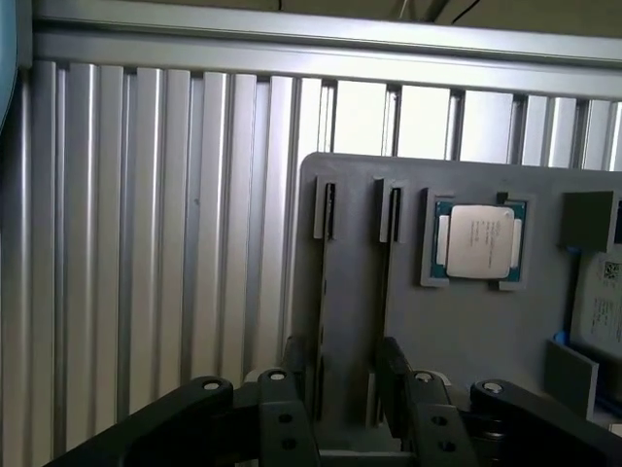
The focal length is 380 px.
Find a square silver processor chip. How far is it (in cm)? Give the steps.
Location: (480, 229)
Edge pixels: (477, 278), (483, 205)
Size in pixels = √((483 − 477)² + (278 − 205)²) = 73 px
Actual size ≈ 4.2 cm
Depth = focal length × actual size / size in pixels = 380 × 4.2 / 73 = 21.9 cm
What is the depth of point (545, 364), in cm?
24.1
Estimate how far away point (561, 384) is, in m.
0.23
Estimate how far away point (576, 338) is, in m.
0.23
